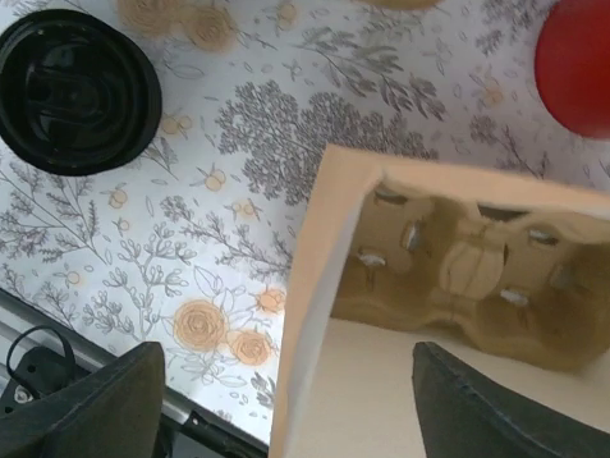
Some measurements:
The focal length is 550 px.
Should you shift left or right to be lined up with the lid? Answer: left
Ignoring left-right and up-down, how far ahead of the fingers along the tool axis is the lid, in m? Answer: 0.196 meters
